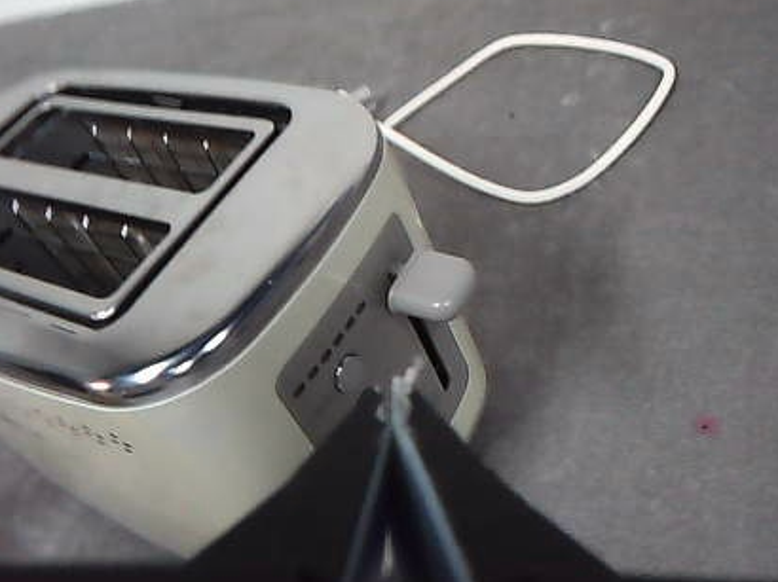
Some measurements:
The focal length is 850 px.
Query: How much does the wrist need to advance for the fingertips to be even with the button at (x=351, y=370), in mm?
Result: 155
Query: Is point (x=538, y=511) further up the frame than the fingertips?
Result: no
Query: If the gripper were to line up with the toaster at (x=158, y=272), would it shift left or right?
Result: left
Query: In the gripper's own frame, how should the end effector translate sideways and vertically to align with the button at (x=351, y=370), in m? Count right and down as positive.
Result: -0.020, 0.083
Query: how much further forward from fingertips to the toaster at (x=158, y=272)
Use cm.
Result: 15.1
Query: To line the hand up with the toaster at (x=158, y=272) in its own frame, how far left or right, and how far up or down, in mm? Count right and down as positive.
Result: -84, 43
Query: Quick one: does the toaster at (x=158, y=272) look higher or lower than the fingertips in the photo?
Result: higher
